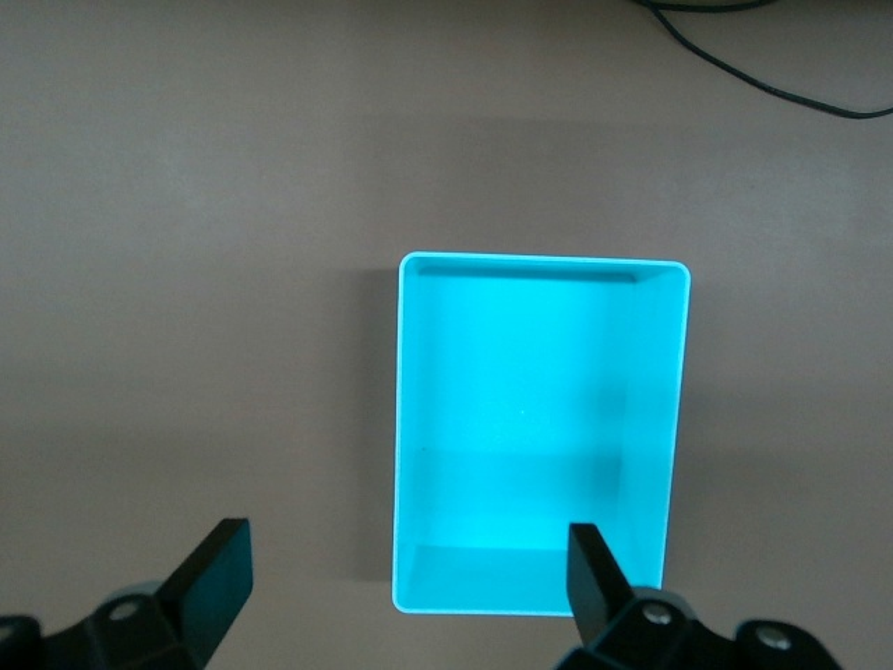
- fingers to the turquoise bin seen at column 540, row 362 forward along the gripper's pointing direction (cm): 39.2
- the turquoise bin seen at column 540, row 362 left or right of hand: right
